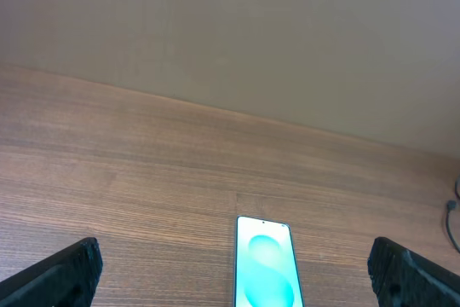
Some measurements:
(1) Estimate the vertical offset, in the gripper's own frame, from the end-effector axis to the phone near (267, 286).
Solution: You'd move 16.8 centimeters down.
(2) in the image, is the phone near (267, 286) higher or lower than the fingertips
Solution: In the image, the phone near (267, 286) appears lower than the fingertips.
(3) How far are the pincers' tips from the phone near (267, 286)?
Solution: The phone near (267, 286) is 20.7 centimeters away.
